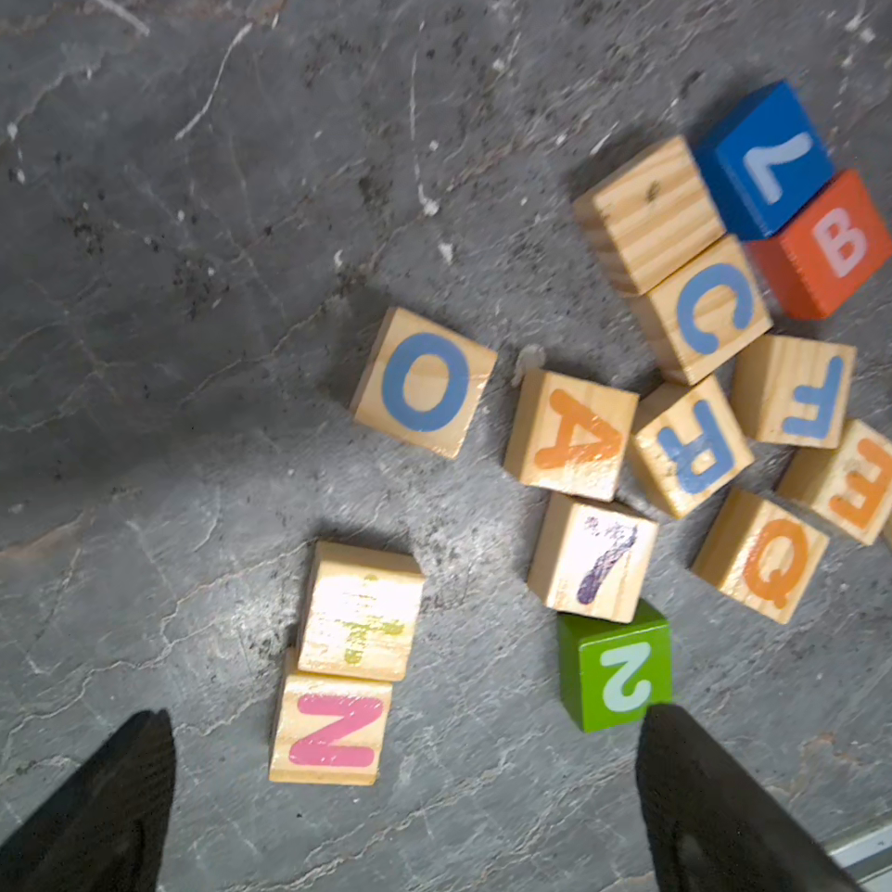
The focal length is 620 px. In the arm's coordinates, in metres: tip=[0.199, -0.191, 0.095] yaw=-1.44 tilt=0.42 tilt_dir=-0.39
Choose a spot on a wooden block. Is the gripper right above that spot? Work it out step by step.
Wooden block: pixel (758, 557)
Spot straight below the gripper: (349, 574)
Gap right in the picture ~ 0.124 m
Gap up in the picture ~ -0.005 m, ignoring height (the point only appears above the landing spot because of the viewpoint)
Picture right, in the arm's axes = (cos(yaw), sin(yaw)) = (cos(-1.44), sin(-1.44)) = (0.130, -0.991)
Picture up, in the arm's axes = (-sin(yaw), cos(yaw)) = (0.991, 0.130)
Move = gap right * picture right + gap up * picture up = 0.124 * (0.130, -0.991) + (-0.005) * (0.991, 0.130) = (0.011, -0.124) m
New position = tip + move = (0.199, -0.191) + (0.011, -0.124) = (0.210, -0.315) m
Length of the move = sqrt(0.011**2 + (-0.124)**2) = 0.124 m
Lined up (within 0.02 m)? 0.124 >= 0.02, so no
